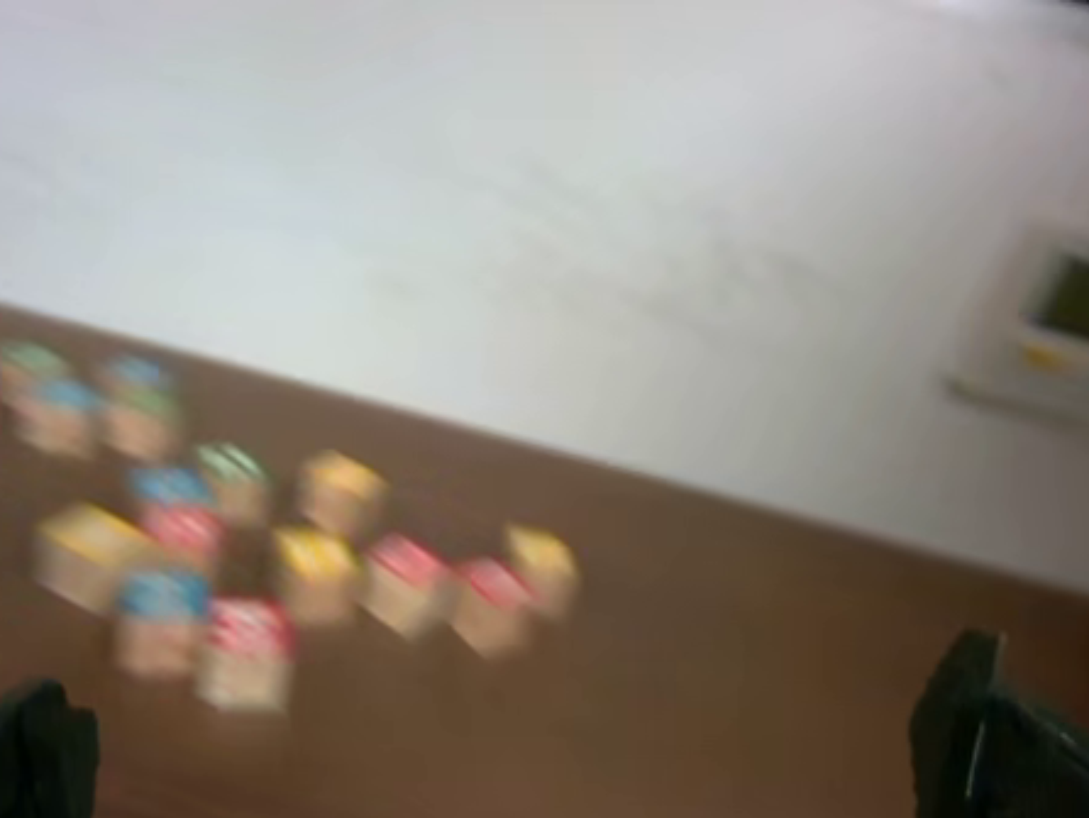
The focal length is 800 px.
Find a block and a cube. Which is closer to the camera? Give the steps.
Block: at (94, 548), depth ≈ 35.3 cm
Cube: at (404, 599), depth ≈ 39.5 cm
Comparison: 35.3 < 39.5
Closer: block
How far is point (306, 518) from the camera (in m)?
0.47
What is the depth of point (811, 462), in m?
0.63
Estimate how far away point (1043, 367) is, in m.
0.58
